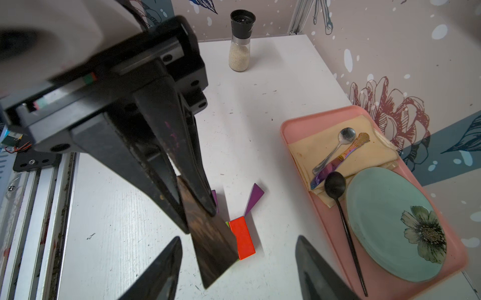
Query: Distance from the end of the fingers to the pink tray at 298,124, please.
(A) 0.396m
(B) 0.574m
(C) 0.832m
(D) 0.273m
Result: (A) 0.396m
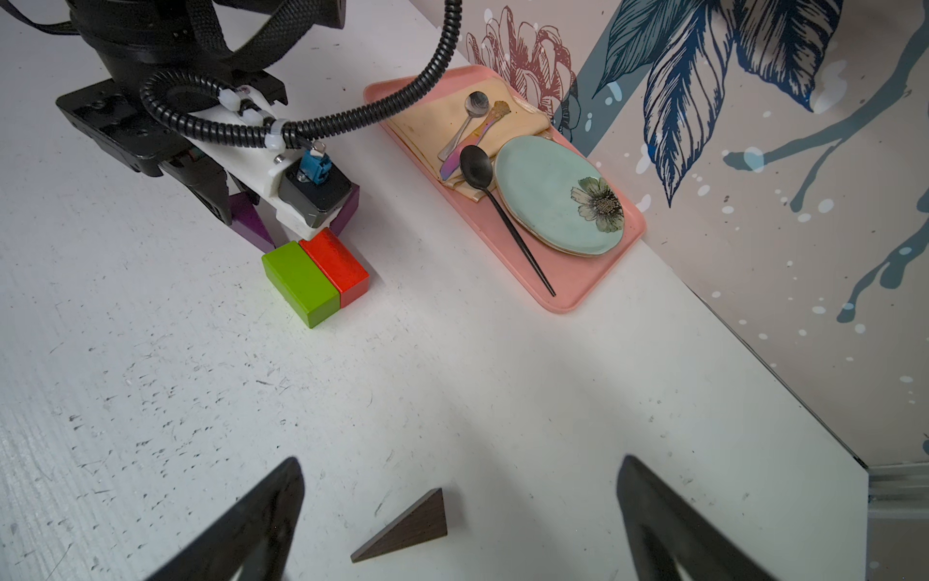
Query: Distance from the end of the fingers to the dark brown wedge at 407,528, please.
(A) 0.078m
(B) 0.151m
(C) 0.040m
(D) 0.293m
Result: (B) 0.151m
